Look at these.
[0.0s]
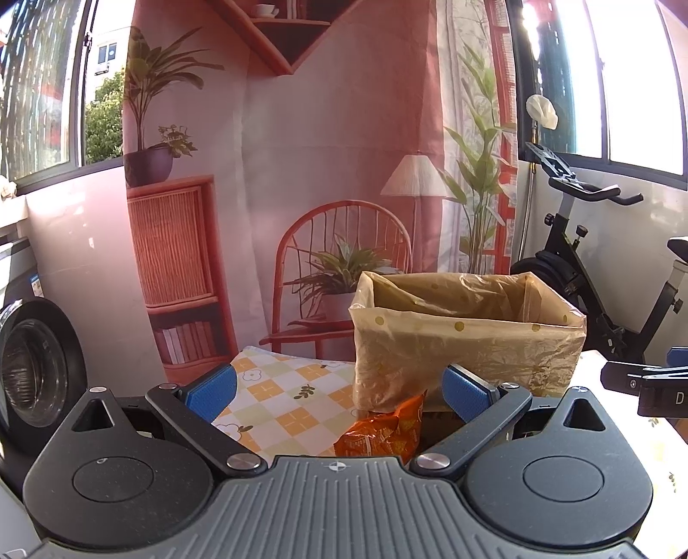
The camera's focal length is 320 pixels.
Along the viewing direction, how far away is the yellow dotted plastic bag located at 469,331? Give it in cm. 33
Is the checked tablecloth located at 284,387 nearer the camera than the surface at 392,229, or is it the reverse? checked tablecloth located at 284,387
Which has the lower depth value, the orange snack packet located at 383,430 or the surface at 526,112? orange snack packet located at 383,430
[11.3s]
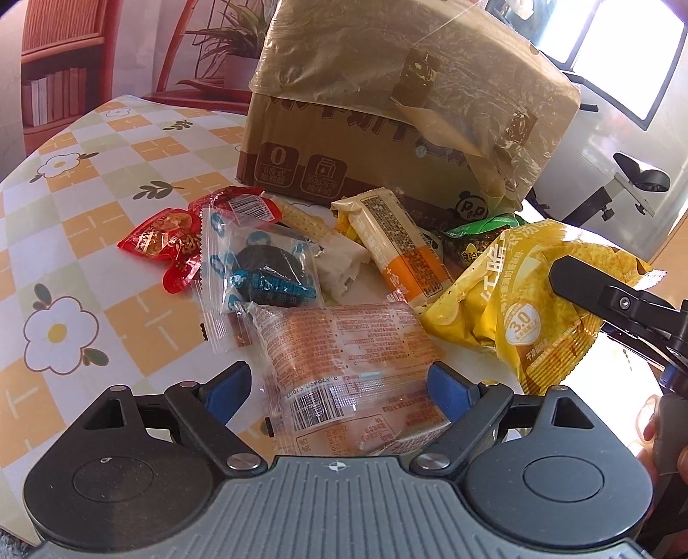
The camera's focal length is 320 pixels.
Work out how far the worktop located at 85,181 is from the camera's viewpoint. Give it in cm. 24
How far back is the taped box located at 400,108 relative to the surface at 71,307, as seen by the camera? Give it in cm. 8
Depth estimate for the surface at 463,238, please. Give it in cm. 31
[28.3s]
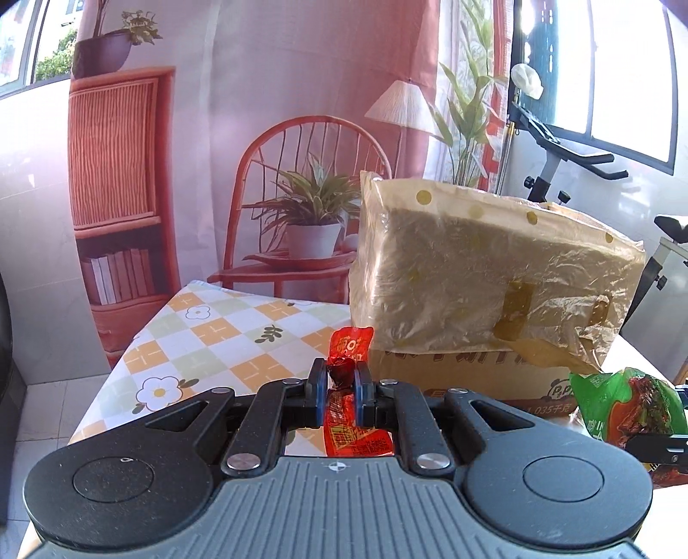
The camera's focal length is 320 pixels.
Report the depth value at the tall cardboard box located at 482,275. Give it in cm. 25
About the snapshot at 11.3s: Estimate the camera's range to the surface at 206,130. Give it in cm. 38
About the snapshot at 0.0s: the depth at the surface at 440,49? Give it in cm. 78
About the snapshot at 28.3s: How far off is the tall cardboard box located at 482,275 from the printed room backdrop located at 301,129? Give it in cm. 57
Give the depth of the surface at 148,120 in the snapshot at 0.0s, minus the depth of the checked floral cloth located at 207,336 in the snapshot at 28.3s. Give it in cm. 15
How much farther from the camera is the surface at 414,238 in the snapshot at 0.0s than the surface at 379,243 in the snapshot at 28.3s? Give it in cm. 72
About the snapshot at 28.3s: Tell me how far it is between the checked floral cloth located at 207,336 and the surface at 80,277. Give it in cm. 74
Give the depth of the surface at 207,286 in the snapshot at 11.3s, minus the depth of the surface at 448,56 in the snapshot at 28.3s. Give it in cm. -56
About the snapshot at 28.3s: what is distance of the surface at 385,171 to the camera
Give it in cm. 81
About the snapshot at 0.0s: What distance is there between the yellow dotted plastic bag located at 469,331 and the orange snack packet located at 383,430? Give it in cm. 15
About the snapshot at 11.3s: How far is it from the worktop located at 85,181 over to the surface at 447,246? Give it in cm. 39
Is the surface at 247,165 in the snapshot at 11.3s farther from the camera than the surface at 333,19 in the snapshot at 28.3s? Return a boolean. False
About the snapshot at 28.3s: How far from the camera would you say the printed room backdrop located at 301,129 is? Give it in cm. 65
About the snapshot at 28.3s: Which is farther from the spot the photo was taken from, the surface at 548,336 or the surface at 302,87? surface at 302,87
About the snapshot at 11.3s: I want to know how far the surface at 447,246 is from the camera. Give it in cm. 33
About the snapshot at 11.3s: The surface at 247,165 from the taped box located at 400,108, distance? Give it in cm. 15
